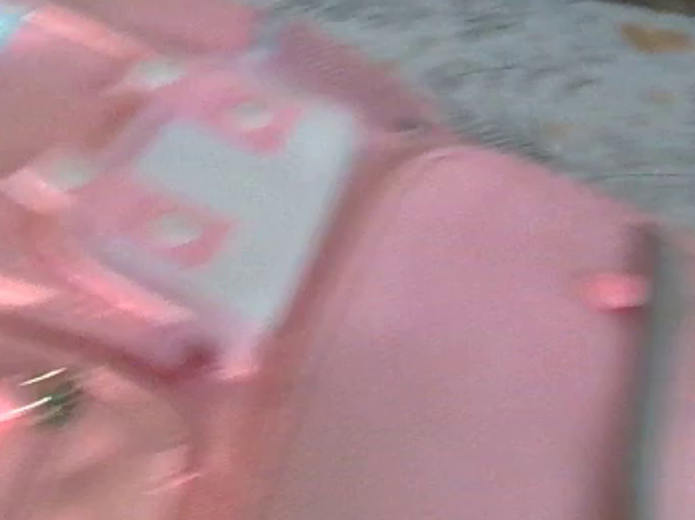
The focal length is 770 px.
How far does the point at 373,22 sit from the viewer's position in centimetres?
49.3

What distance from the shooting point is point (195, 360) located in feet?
0.673

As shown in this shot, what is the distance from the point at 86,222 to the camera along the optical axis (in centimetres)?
22.1

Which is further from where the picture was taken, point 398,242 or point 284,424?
point 398,242

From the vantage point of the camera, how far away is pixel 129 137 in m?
0.245

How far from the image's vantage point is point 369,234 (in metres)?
0.241

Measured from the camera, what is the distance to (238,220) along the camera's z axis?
23.4 cm

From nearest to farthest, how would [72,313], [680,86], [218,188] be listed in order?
[72,313], [218,188], [680,86]

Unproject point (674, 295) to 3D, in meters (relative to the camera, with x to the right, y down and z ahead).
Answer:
(0.103, 0.011, 0.235)

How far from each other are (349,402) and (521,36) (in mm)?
403

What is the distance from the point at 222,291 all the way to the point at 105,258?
3.2 centimetres

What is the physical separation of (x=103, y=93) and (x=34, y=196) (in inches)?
2.20

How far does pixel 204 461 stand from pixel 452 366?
0.071 meters

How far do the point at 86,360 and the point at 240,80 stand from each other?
122mm

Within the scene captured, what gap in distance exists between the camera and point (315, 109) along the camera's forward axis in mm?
276

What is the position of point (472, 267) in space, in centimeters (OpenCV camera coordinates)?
(3.9, 0.3, 23.8)

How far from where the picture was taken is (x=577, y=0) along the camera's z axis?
0.588m

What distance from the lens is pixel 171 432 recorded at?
194 millimetres

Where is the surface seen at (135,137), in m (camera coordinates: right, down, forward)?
(-0.065, -0.038, 0.246)

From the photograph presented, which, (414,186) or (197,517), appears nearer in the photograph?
(197,517)

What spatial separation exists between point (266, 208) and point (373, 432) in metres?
0.080

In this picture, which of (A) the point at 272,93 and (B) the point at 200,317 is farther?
(A) the point at 272,93

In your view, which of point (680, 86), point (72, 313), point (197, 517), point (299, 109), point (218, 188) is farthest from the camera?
point (680, 86)
